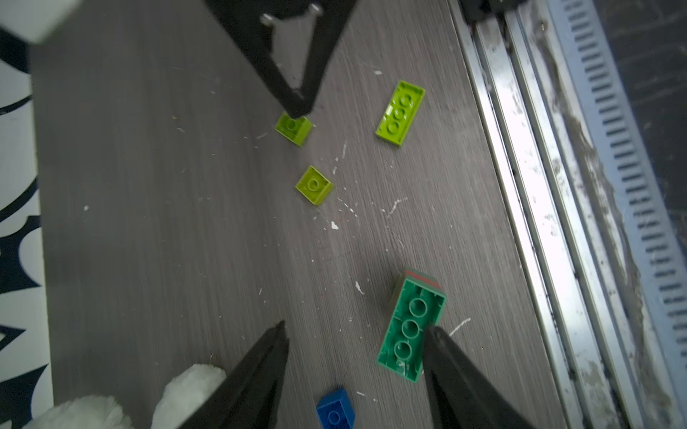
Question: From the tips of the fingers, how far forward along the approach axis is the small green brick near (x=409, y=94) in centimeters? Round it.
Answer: 23 centimeters

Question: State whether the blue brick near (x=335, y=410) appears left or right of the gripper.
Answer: left

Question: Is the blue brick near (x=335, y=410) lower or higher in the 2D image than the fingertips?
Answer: lower

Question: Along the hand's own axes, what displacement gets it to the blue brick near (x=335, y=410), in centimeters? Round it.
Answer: left by 2 centimeters / down by 22 centimeters / forward by 8 centimeters

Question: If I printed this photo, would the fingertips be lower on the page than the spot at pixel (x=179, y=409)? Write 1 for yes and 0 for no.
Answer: 0

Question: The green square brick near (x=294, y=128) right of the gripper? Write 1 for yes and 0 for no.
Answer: 0

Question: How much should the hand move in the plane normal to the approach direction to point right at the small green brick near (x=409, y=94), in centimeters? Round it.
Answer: right by 7 centimeters / up by 7 centimeters

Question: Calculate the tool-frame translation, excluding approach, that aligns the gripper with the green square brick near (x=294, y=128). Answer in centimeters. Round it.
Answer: left by 7 centimeters / up by 4 centimeters

